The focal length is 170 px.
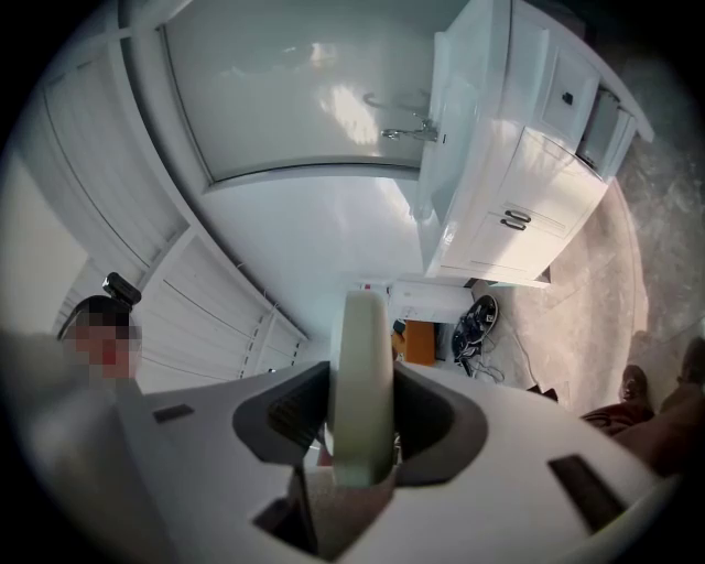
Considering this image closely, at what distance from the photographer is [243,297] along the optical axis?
2.29m

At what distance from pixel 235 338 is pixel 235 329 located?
0.14m

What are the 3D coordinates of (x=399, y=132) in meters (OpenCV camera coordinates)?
(0.190, -0.689, 0.607)

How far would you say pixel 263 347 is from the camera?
8.682ft

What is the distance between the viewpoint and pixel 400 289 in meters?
1.63

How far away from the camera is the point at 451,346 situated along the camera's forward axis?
1.76 m

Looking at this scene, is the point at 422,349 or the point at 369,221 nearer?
the point at 369,221

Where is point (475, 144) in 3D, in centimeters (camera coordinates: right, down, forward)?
(29.9, -34.9, 30.0)

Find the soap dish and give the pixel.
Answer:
(364,387)

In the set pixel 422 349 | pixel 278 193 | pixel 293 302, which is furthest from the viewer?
pixel 293 302

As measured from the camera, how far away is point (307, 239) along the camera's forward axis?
1.40 meters

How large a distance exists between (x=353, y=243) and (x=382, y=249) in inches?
9.95

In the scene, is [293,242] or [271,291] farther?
[271,291]

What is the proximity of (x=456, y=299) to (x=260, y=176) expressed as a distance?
203.0 cm

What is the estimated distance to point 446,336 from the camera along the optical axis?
76.13 inches

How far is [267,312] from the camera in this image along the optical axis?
112.96 inches

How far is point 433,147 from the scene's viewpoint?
647 mm

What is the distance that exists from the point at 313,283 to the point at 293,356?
3189 millimetres
